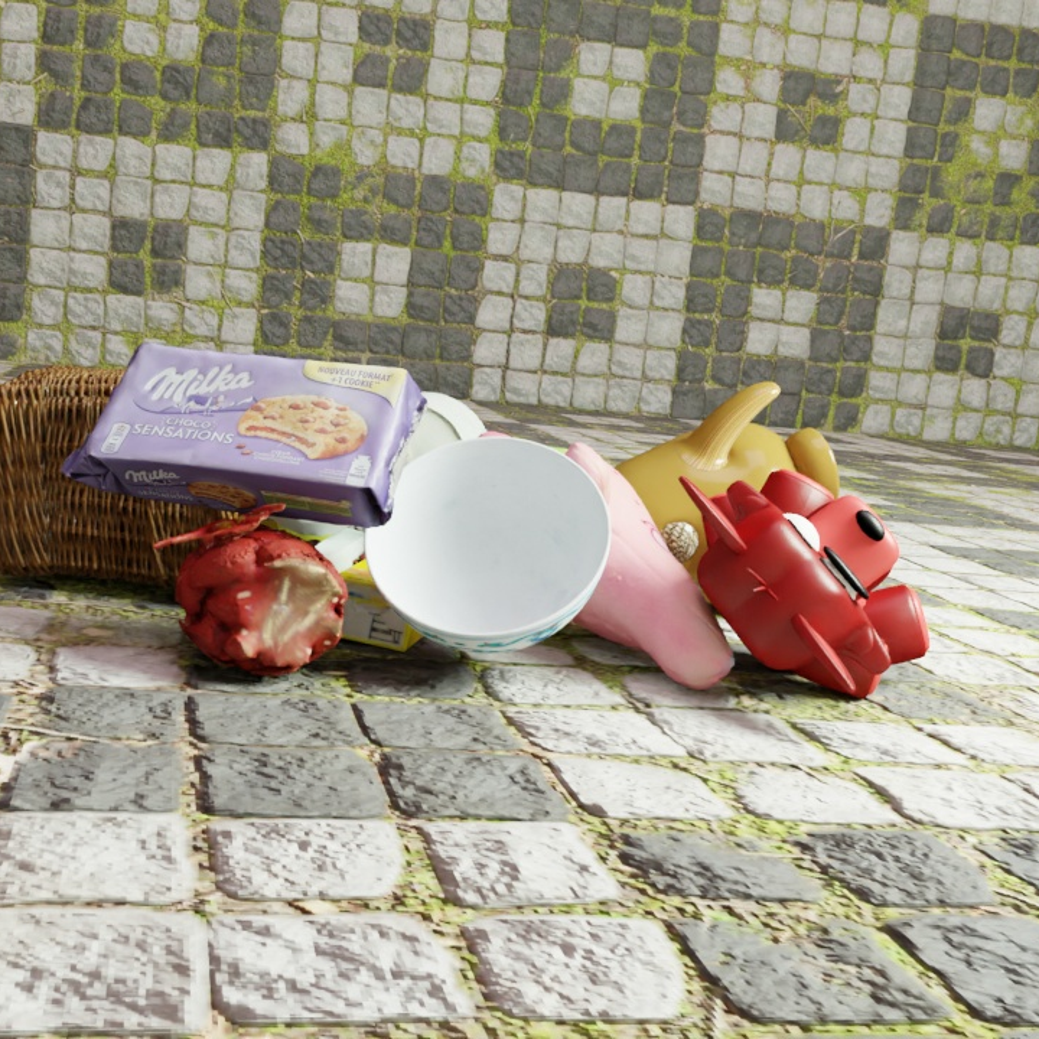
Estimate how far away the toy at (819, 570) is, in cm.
82.0
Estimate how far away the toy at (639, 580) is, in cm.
87.0
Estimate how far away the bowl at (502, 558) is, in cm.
79.9
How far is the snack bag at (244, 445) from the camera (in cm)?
79.4
